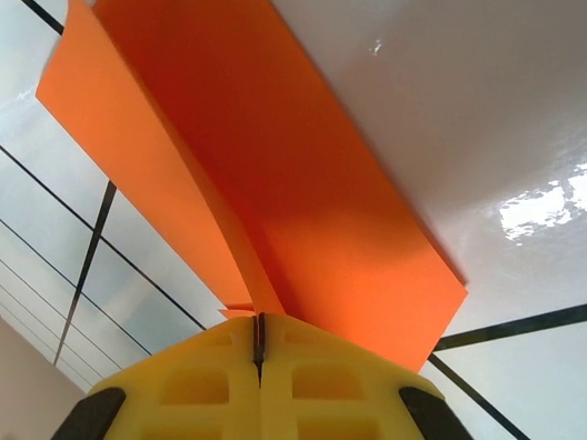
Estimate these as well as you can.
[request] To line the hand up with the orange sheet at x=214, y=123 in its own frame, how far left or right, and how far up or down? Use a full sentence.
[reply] To line the gripper up with the orange sheet at x=214, y=123 in its own frame, it should move 1.0 centimetres to the left and 3.8 centimetres up.
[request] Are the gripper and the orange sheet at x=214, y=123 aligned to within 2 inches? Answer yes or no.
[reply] yes
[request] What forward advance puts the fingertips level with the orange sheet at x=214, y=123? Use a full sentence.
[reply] The remaining forward travel before the fingers are even with the orange sheet at x=214, y=123 is 2.9 centimetres.
